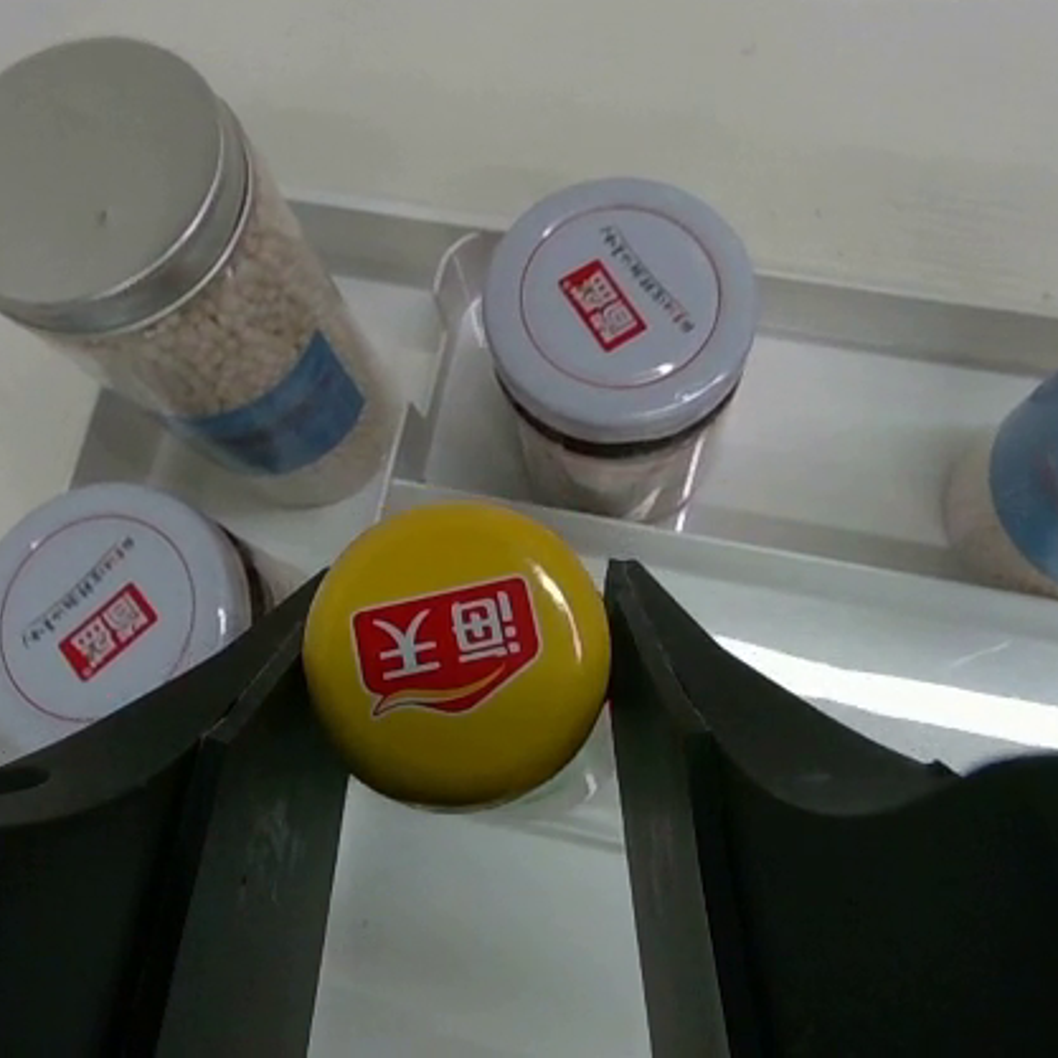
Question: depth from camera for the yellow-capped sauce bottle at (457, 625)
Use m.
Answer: 0.105 m

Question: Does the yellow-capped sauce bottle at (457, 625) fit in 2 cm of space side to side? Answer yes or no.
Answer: no

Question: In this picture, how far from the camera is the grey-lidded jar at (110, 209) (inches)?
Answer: 7.1 in

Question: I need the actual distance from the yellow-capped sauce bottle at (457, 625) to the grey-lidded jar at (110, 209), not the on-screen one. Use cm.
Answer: 11.8 cm

